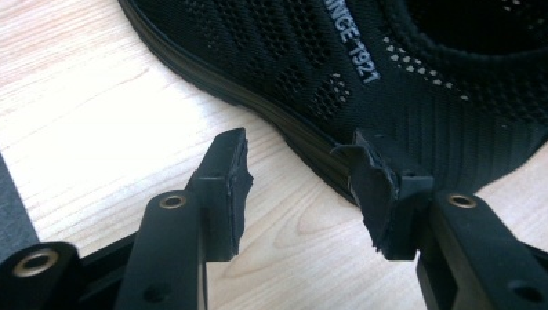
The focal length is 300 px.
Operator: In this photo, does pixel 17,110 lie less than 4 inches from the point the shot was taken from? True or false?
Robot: False
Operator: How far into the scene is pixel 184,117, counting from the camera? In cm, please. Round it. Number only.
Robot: 18
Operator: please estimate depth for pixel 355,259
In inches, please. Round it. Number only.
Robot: 7
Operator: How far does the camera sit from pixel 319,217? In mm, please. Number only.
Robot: 173
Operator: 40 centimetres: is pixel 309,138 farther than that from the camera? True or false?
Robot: False
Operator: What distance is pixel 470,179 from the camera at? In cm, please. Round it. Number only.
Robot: 12
